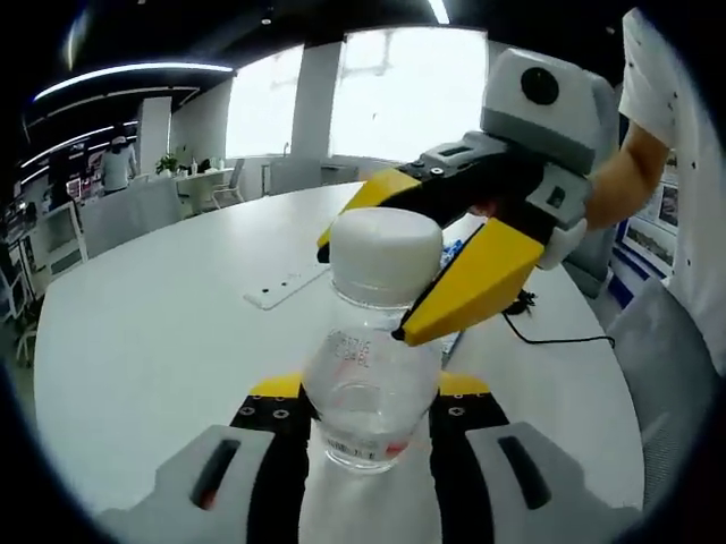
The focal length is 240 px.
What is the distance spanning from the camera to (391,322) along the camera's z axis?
7.0 cm

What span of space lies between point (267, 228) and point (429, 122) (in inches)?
90.30

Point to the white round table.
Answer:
(148, 340)

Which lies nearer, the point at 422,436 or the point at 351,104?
the point at 422,436

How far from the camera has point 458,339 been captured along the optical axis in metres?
0.29

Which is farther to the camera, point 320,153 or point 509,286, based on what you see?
point 320,153

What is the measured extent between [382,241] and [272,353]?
0.23m

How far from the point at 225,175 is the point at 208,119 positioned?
2.27 meters

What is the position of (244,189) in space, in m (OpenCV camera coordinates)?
(-2.069, -1.318, 3.414)

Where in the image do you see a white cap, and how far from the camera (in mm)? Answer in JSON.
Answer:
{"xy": [383, 244], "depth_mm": 62}

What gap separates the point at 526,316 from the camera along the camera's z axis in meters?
0.34

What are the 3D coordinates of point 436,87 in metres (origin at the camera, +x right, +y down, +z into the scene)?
(0.714, -1.940, 1.933)

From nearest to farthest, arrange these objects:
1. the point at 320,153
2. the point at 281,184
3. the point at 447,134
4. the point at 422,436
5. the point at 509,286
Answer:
the point at 509,286 → the point at 422,436 → the point at 281,184 → the point at 447,134 → the point at 320,153

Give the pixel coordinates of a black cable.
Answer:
(549, 341)

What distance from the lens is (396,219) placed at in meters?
0.07

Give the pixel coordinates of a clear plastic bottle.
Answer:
(369, 374)

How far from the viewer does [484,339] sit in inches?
11.37

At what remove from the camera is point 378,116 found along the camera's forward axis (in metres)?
2.31

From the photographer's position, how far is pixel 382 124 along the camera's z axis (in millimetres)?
2335

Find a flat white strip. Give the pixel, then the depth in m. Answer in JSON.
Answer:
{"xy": [284, 289], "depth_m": 0.350}

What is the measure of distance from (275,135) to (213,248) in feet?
11.03

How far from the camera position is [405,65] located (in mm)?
1932
